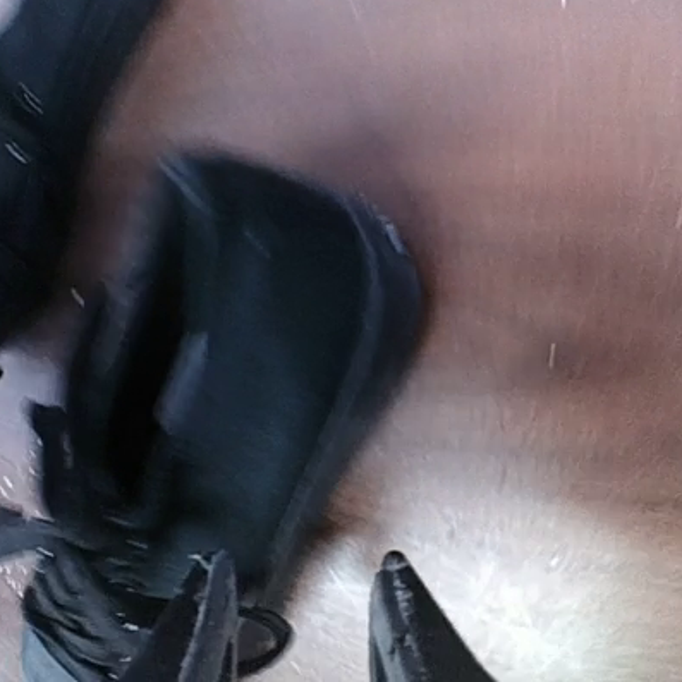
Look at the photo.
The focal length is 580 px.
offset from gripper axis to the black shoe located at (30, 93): 11.4 cm to the left, then 6.4 cm up.
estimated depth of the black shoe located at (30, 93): 22.4 cm.
